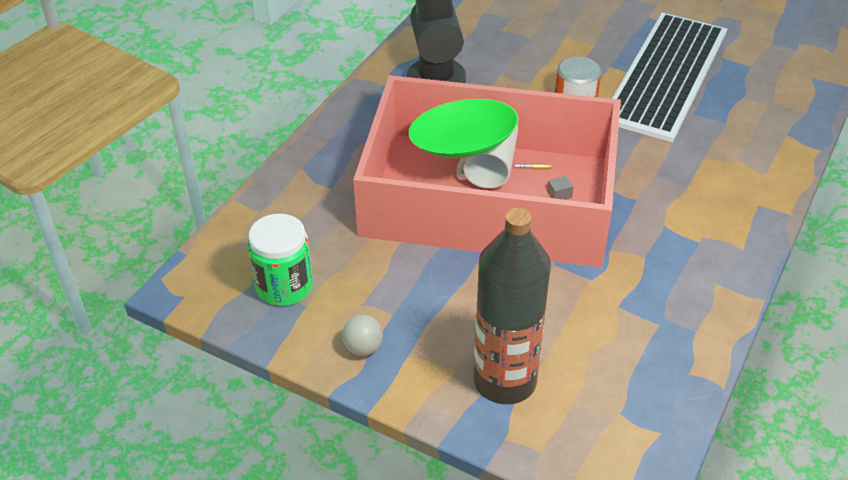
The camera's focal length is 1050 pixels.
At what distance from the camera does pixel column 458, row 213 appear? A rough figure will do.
1.6 m
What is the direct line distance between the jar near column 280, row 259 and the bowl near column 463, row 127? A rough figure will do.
0.4 m
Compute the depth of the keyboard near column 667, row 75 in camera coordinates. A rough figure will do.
1.9 m
